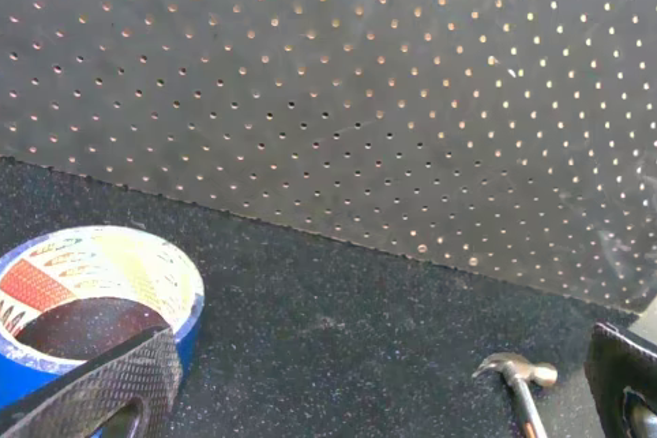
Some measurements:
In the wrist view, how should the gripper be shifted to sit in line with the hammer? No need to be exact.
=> Right: 9 centimeters, down: 18 centimeters
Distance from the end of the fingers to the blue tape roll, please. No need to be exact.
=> Roughly 16 centimeters
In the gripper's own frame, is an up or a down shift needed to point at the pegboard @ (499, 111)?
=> Down
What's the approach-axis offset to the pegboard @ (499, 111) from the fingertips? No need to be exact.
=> Roughly 26 centimeters
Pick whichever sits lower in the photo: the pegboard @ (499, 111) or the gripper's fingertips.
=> The gripper's fingertips
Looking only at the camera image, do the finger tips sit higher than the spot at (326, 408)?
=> Yes
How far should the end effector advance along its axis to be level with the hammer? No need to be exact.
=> Roughly 14 centimeters
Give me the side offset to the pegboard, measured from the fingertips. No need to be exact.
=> Right: 8 centimeters
